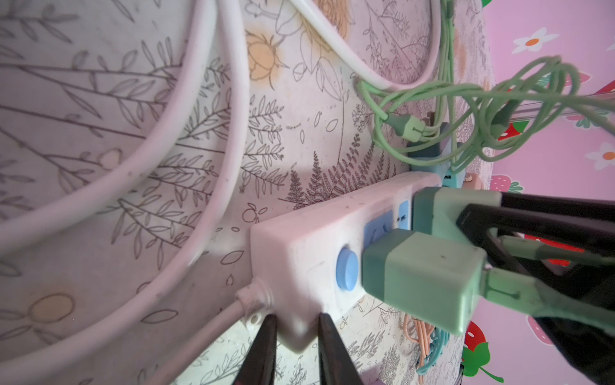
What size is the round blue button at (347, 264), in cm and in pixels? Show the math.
Actual size ≈ 1.8 cm
Edge pixels: (345, 290), (349, 248)
Apparent size = √((349 - 345)² + (290 - 248)²) = 42 px
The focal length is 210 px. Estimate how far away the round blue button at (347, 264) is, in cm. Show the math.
Distance from the camera = focal length × actual size / apparent size = 210 × 1.8 / 42 = 9.0 cm
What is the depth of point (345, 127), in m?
0.135
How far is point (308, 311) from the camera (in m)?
0.086
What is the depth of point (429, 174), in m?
0.182
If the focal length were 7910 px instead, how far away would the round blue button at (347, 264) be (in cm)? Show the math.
Distance from the camera = focal length × actual size / apparent size = 7910 × 1.8 / 42 = 339.0 cm
